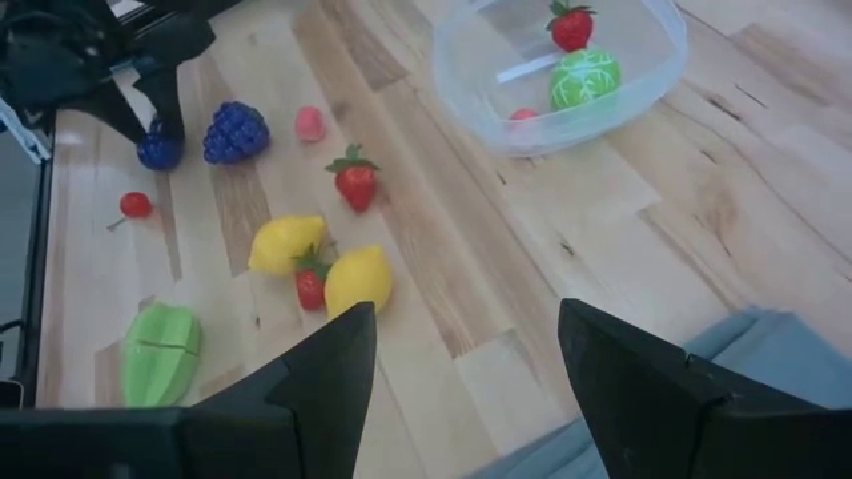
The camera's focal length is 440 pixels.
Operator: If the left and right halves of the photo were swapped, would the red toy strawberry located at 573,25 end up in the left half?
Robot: Yes.
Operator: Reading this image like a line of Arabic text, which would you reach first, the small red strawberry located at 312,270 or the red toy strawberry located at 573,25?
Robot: The red toy strawberry.
